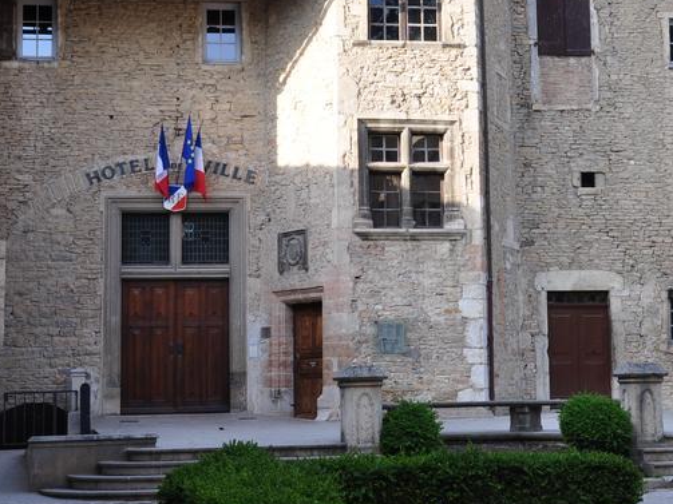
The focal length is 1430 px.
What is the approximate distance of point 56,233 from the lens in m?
21.6

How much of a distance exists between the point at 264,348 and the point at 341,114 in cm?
383

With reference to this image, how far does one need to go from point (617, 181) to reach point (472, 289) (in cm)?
372

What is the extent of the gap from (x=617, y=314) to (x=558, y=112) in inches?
131

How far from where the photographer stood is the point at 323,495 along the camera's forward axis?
24.8ft

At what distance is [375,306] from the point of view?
65.9 ft

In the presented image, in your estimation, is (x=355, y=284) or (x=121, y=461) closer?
(x=121, y=461)

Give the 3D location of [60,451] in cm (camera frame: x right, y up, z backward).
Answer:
(-288, -208, -1540)

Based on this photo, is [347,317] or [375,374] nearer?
[375,374]

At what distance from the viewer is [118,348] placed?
21.6m

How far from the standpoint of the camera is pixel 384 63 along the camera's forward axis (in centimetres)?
2060

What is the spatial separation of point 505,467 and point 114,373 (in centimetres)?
1208

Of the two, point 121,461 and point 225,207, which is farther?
point 225,207

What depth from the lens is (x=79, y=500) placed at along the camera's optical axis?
14.6 m

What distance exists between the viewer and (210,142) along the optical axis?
72.2ft

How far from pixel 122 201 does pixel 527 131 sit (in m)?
6.35

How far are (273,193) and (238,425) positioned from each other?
12.9 feet

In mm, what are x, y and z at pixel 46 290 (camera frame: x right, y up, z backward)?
(-4241, -558, -21402)

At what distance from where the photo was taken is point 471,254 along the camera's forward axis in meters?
20.3

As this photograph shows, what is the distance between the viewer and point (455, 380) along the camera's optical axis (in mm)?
20078

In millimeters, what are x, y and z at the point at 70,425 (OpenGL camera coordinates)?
(-3567, -2330, -19716)
